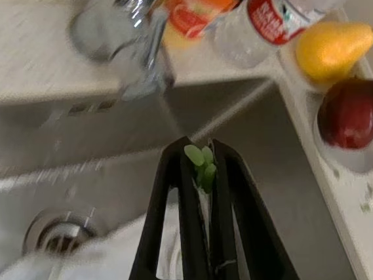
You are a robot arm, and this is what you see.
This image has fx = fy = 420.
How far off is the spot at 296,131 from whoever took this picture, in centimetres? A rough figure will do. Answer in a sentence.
In camera coordinates, the spot at 296,131 has a depth of 53 centimetres.

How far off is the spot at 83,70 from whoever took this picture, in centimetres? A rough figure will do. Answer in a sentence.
In camera coordinates, the spot at 83,70 has a depth of 38 centimetres.

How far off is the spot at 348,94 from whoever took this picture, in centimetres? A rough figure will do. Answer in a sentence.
In camera coordinates, the spot at 348,94 has a depth of 51 centimetres.

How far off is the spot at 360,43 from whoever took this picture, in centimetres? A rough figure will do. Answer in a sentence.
In camera coordinates, the spot at 360,43 has a depth of 52 centimetres.

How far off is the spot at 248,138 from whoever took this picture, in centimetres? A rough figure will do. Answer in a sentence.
In camera coordinates, the spot at 248,138 has a depth of 54 centimetres.

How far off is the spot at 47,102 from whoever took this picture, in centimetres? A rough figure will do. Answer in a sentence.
In camera coordinates, the spot at 47,102 has a depth of 37 centimetres.

